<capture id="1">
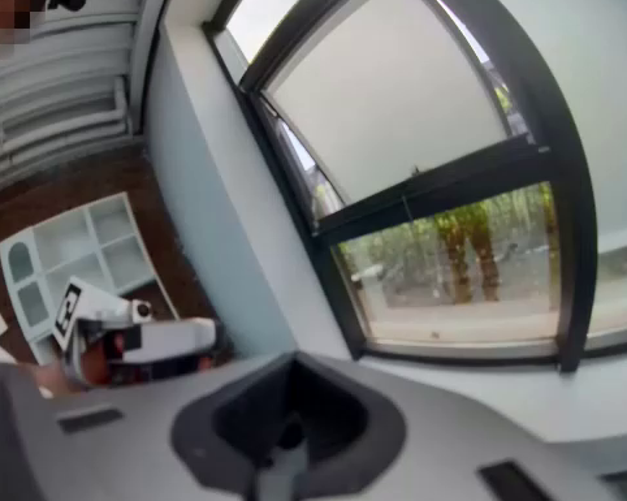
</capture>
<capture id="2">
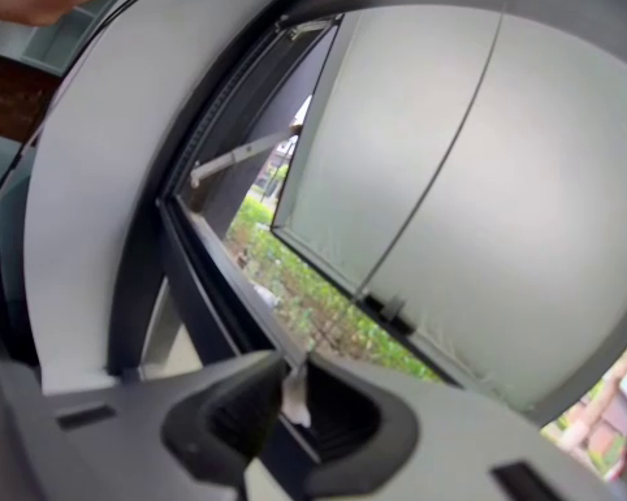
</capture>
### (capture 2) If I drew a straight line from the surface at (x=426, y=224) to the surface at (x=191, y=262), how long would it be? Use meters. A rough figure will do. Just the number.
0.40

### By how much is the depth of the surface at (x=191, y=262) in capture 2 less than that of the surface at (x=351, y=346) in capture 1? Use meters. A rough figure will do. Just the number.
0.72

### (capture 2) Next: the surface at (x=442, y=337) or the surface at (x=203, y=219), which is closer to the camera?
surface at (x=442, y=337)

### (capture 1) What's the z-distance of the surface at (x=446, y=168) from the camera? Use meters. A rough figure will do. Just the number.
0.47

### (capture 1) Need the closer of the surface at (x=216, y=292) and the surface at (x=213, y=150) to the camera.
surface at (x=213, y=150)

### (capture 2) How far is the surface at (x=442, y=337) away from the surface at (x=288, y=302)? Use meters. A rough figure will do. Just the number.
1.74

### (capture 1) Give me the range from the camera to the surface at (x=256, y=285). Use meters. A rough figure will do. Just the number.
0.78

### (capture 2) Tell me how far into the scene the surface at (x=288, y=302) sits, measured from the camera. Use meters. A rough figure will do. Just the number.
1.95

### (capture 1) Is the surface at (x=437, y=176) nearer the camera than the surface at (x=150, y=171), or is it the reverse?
surface at (x=437, y=176)

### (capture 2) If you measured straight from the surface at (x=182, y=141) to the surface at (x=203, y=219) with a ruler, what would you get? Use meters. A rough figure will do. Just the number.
0.20

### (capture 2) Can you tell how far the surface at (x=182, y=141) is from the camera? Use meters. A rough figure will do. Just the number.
0.32

